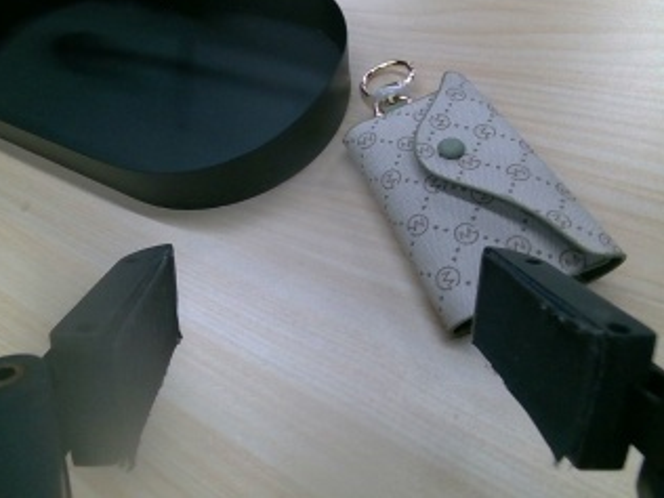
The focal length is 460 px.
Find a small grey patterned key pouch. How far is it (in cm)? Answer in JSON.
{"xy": [469, 194], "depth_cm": 17.4}
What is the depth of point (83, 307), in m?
0.07
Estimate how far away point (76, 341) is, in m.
0.07
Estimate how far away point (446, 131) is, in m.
0.19
